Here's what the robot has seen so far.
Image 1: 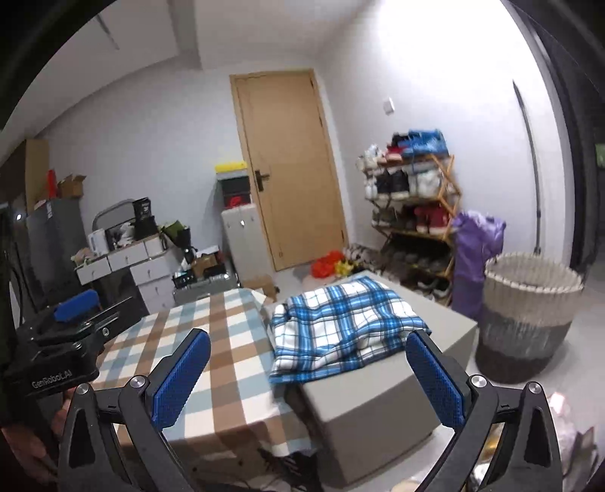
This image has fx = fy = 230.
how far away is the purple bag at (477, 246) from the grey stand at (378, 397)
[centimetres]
85.7

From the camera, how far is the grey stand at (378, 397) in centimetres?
28.2

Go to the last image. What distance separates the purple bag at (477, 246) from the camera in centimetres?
81.4

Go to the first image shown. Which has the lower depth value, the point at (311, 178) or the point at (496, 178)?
point at (496, 178)

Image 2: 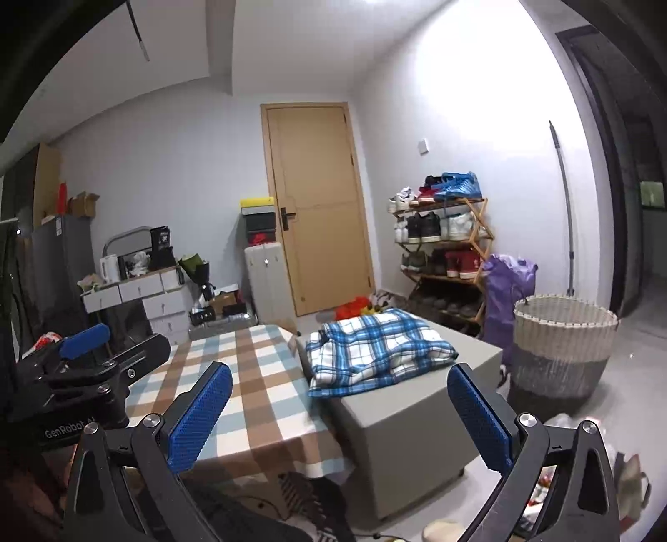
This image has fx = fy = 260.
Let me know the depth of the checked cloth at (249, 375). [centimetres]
59.6

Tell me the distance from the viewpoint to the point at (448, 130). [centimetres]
125.5

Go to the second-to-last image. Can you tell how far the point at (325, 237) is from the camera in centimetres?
237.0

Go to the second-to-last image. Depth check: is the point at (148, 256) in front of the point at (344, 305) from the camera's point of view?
nope

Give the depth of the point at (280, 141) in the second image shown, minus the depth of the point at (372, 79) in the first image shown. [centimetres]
70.6

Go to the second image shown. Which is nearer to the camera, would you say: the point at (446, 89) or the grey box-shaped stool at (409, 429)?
grey box-shaped stool at (409, 429)

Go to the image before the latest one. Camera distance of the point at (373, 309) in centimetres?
43.3

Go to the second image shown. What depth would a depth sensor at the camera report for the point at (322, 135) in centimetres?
212.6

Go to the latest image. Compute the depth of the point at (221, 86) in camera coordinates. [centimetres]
168.3

